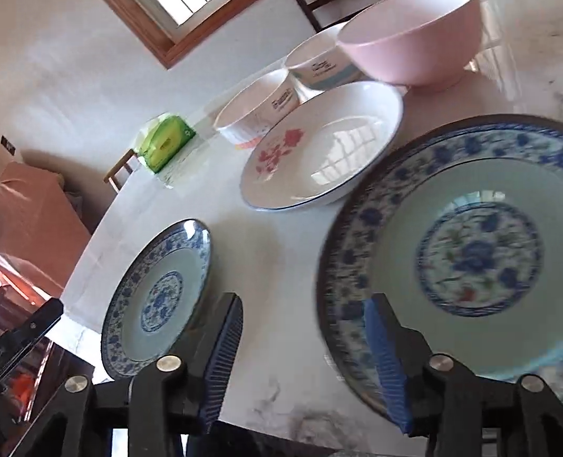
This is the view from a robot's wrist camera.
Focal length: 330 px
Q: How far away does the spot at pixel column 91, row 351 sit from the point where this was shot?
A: approximately 0.38 m
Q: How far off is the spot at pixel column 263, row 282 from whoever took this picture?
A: approximately 0.25 m
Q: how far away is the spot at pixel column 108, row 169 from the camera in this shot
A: approximately 1.96 m
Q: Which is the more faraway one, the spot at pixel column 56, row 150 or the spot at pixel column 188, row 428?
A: the spot at pixel column 56, row 150
